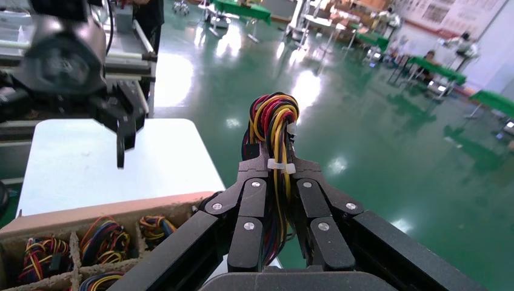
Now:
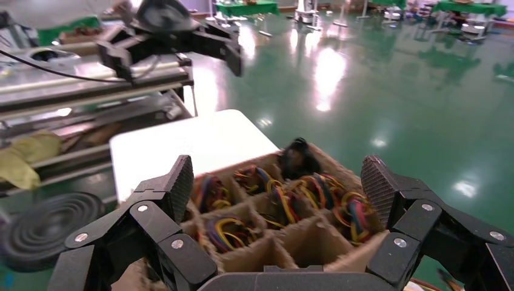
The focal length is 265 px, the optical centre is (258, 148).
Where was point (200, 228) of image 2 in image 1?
[73, 287]
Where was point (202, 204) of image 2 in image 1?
[89, 253]
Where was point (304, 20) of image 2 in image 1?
[294, 36]
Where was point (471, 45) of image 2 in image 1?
[431, 103]
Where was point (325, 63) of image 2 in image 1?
[301, 85]
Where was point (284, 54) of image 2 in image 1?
[266, 64]
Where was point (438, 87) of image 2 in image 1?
[395, 134]
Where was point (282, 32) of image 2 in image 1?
[269, 41]
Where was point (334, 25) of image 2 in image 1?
[320, 49]
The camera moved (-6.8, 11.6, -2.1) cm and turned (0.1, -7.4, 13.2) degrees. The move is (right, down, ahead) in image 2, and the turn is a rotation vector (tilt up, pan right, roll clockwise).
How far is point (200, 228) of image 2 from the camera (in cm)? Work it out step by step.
Match in image 1: (73, 287)
Lens distortion: small
Corrected for the turn = (73, 287) rotated by (-0.1, 7.4, -13.2) degrees = (153, 310)
Shift in y = 310 - 228 = 82 px
Pixels from centre = 310 - 148 = 162 px
Depth = (focal length * move down - pixels from centre * move ahead) / shift = (265 * 11.6 - 162 * (-2.1)) / 82 = (3074 - (-340.2)) / 82 = 3414.2 / 82 = 41.6 cm
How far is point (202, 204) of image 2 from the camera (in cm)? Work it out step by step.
Match in image 1: (89, 253)
Lens distortion: small
Corrected for the turn = (89, 253) rotated by (-0.1, 7.4, -13.2) degrees = (159, 277)
Shift in y = 277 - 204 = 73 px
Pixels from centre = 277 - 148 = 129 px
Depth = (focal length * move down - pixels from centre * move ahead) / shift = (265 * 11.6 - 129 * (-2.1)) / 73 = (3074 - (-270.9)) / 73 = 3344.9 / 73 = 45.8 cm
